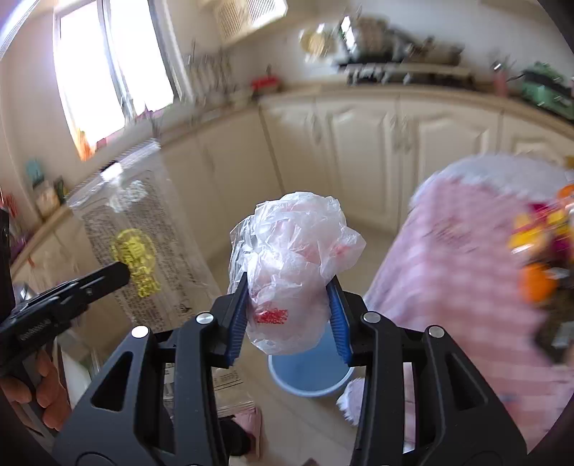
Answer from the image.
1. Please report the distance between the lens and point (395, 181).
Looks like 0.899m.
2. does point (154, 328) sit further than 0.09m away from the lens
Yes
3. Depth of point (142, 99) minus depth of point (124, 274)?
Close to 0.965m.
